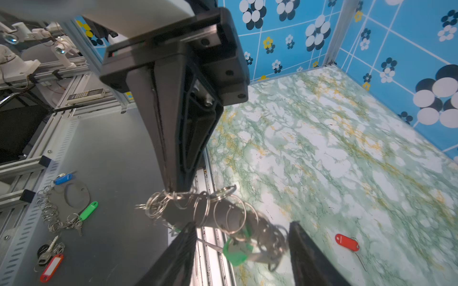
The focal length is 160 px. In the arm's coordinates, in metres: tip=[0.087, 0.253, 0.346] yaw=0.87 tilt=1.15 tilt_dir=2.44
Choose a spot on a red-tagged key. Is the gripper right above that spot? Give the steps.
Red-tagged key: pixel (346, 241)
Spot straight below the gripper: (241, 265)
Offset right in the image ≈ 0.243 m
Offset up in the image ≈ 0.039 m
Image right, in the arm's axes = (cos(yaw), sin(yaw)) = (cos(0.87), sin(0.87)) = (0.645, 0.764)
Image up, in the arm's axes = (-sin(yaw), cos(yaw)) = (-0.764, 0.645)
Move = offset right × image right + offset up × image up = 0.243 × (0.645, 0.764) + 0.039 × (-0.764, 0.645) = (0.127, 0.211) m
New position = tip + move = (0.087, 0.253) + (0.127, 0.211) = (0.214, 0.464) m
Distance to move = √(0.127² + 0.211²) = 0.246 m
Lined up (within 0.02 m)? 0.246 ≥ 0.02, so no
